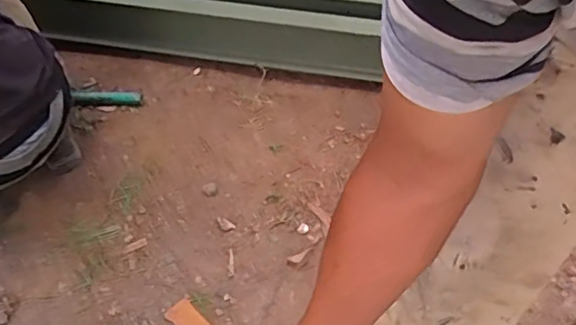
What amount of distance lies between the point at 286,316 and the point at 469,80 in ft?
2.948

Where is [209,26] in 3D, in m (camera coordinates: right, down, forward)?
(-0.223, -0.388, 1.617)

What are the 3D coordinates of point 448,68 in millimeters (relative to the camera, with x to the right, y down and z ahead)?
(84, -49, 288)

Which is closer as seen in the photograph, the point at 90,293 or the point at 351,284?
the point at 351,284

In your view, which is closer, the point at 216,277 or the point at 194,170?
the point at 216,277

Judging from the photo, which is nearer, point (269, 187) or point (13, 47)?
point (13, 47)

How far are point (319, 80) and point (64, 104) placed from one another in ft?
2.487

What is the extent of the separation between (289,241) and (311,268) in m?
0.096

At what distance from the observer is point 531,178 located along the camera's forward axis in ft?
1.796

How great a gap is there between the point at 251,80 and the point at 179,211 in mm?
547

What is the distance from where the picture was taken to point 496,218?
0.583 metres

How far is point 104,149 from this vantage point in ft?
4.792

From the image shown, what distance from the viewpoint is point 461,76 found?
0.947 ft

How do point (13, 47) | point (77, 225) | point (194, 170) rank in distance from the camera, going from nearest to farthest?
point (13, 47) < point (77, 225) < point (194, 170)

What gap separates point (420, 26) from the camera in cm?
27.8

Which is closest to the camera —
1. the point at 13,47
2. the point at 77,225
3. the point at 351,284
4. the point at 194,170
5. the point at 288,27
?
the point at 351,284

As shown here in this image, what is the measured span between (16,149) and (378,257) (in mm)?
951

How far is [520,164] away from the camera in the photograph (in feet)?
1.786

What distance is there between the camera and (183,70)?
66.48 inches

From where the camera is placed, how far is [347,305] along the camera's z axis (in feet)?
1.492

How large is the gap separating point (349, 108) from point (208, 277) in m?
0.667

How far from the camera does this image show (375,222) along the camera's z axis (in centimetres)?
41.6

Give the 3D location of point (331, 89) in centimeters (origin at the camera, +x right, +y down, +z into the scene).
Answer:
(13.2, -22.0, 168.2)
